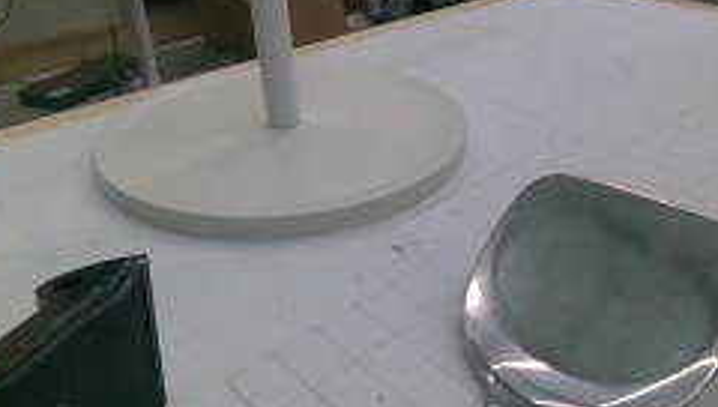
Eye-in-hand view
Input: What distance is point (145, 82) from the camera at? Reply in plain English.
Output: Point (145, 82) appears at a camera distance of 199.6cm.
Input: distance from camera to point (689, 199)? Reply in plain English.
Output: The camera sees point (689, 199) at a depth of 31.5cm.
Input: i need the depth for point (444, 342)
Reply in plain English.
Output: Point (444, 342) is at a depth of 23.5cm.
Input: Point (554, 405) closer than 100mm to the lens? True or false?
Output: false
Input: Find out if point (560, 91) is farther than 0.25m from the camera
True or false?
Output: true
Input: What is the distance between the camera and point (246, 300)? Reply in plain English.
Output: Seen from the camera, point (246, 300) lies at a depth of 26.3cm.
